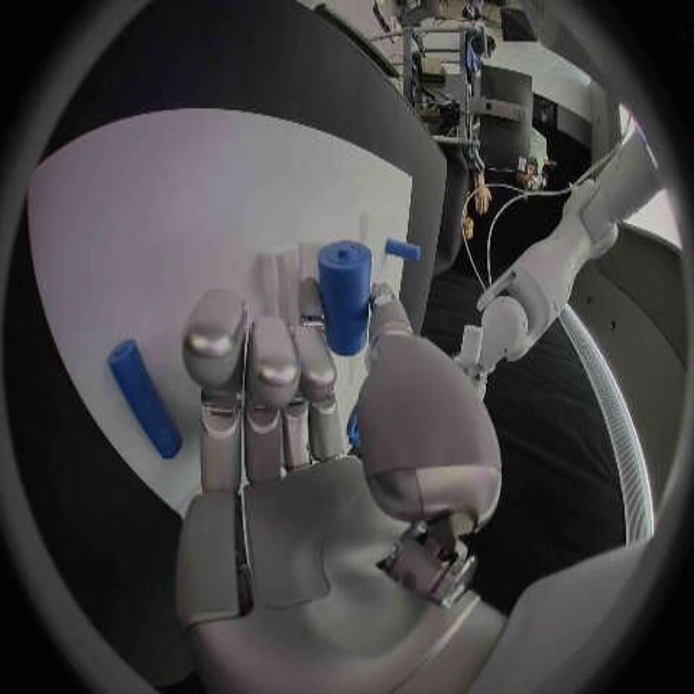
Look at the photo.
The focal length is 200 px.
> The surface at x=474, y=285 is how far from the camera?
Around 206.0cm.
> Of the surface at x=440, y=337 and the surface at x=437, y=168, which sits deeper in the scene?
The surface at x=440, y=337.
> Check which of the surface at x=247, y=216 and the surface at x=357, y=203 is farther from the camera.
The surface at x=357, y=203.
> Please estimate how far the surface at x=357, y=203 lies from the surface at x=427, y=161.
Around 27.6cm.
> Estimate the distance from the camera to the surface at x=404, y=245.
Around 20.1cm.
> Tell me the distance from the viewpoint to the surface at x=427, y=161.
Around 29.2cm.
> What is the Euclidean distance between the surface at x=440, y=337 and the surface at x=404, y=245?
Around 140.5cm.
